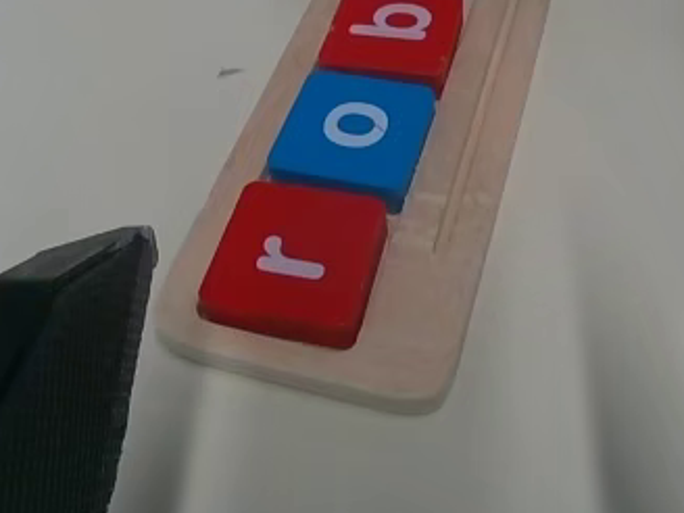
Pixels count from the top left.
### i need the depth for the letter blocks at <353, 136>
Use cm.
17.4 centimeters.

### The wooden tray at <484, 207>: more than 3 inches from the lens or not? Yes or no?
Yes

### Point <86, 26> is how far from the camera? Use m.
Looks like 0.216 meters.

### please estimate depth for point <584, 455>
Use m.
Roughly 0.142 meters from the viewpoint.

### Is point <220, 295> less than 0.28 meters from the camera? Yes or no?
Yes

